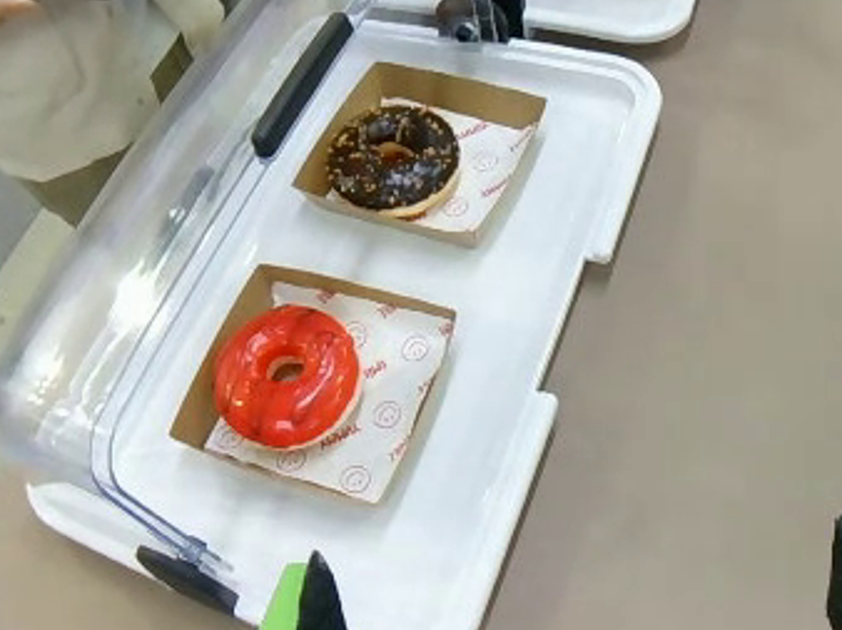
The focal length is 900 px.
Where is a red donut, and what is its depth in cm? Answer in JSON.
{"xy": [287, 382], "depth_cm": 51.9}
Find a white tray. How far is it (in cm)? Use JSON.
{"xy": [414, 556], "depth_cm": 48.6}
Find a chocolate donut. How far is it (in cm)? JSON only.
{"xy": [397, 155], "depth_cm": 61.6}
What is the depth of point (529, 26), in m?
0.70
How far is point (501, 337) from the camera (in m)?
0.56
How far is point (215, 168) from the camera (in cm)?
41.4
